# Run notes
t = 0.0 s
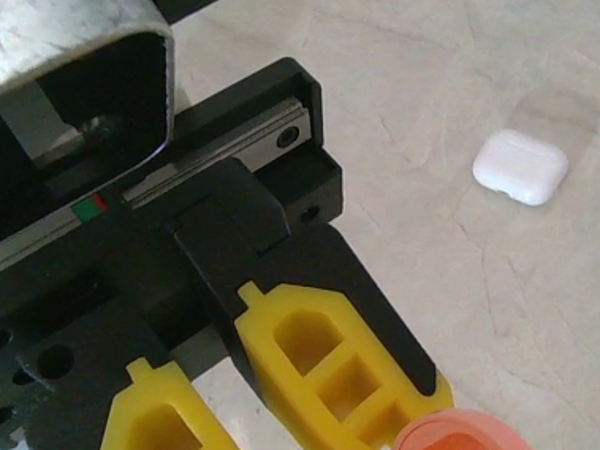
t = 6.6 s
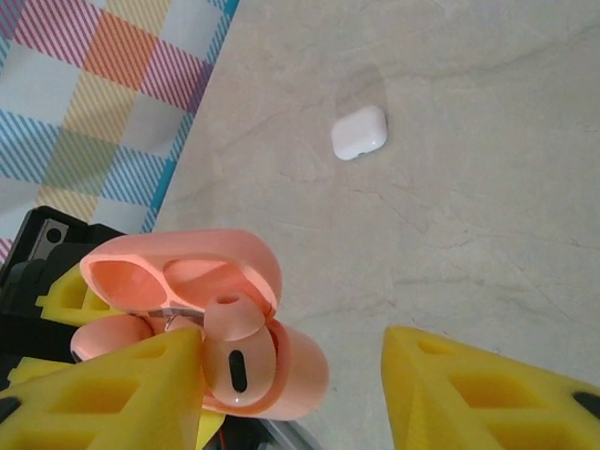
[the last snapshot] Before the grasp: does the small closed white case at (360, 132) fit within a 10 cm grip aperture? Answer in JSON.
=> {"answer": true}
